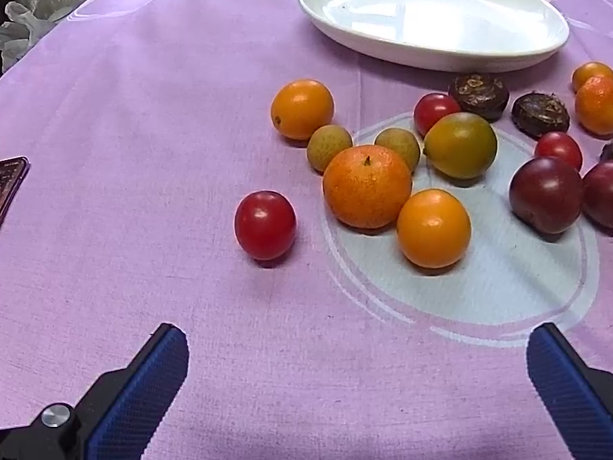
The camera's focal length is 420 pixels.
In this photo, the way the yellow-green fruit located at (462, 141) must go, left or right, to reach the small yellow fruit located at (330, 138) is left.
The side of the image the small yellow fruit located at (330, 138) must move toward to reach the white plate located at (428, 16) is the right.
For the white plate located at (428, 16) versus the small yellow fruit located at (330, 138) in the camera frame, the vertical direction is up.
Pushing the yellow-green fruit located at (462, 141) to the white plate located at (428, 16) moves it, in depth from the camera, farther
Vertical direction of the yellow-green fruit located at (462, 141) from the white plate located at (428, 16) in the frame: down
